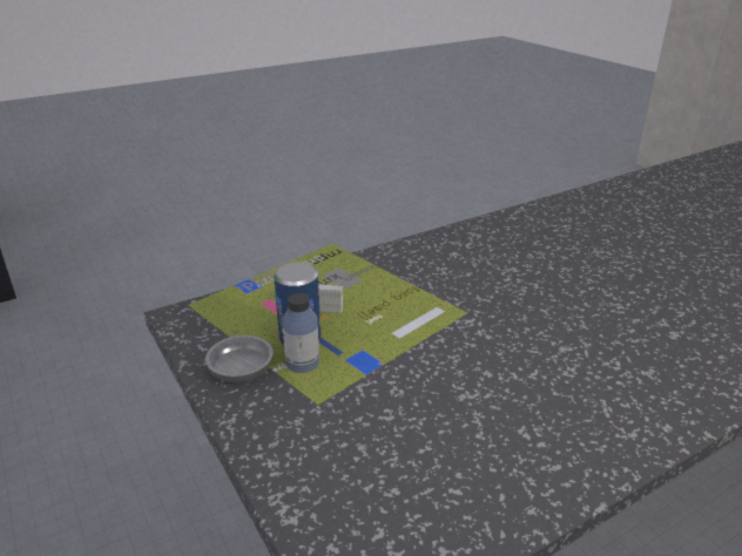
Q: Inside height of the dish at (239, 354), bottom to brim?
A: Around 17 mm
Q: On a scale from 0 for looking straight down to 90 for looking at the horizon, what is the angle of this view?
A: Around 59 deg
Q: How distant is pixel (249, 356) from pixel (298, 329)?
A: Around 115 mm
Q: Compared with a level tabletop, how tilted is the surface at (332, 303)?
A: Around 90 deg
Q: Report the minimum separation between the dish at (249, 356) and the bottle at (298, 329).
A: Around 17 mm
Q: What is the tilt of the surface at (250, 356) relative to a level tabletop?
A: Around 1 deg
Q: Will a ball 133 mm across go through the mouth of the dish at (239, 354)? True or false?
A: False
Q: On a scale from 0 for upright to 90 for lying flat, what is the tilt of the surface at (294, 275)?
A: Around 90 deg
